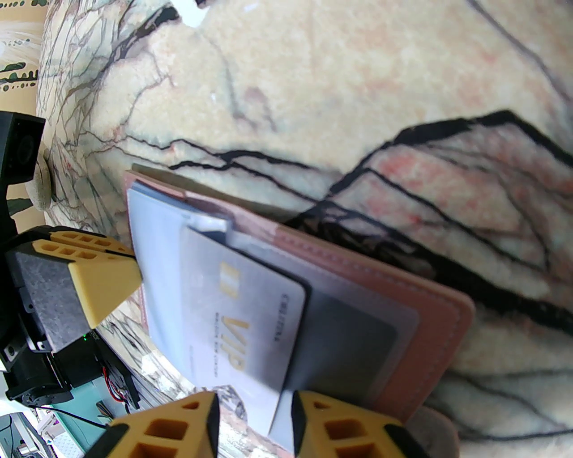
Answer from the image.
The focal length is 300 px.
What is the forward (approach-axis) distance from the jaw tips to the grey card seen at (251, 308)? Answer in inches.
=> 0.6 inches.
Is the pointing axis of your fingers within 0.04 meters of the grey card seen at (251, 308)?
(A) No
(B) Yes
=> (B)
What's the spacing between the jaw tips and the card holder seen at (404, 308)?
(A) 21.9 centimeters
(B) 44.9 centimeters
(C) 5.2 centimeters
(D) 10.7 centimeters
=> (C)
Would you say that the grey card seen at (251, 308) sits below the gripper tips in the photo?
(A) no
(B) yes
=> (A)
